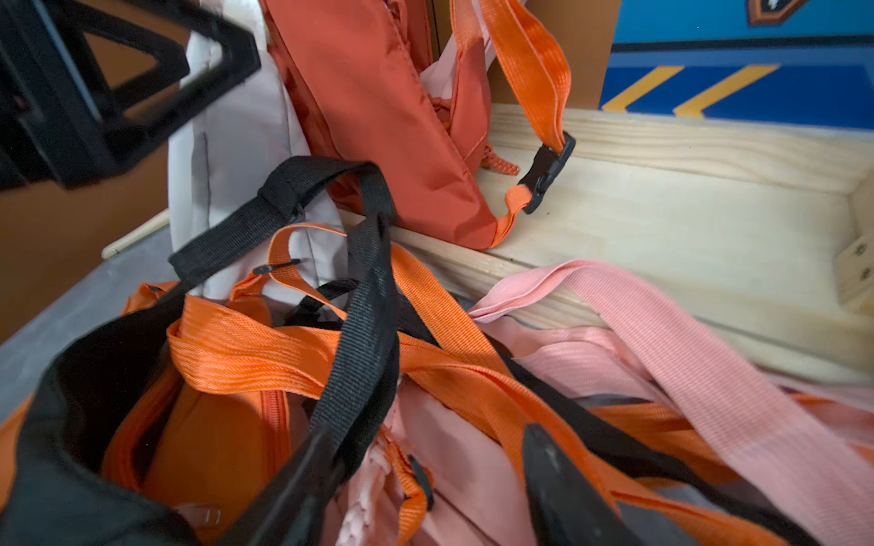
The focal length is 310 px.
The arm brings its fingertips to the black buckle near (x=547, y=165) by translating the gripper 9.7 centimetres right, 4.5 centimetres up and 19.8 centimetres forward.
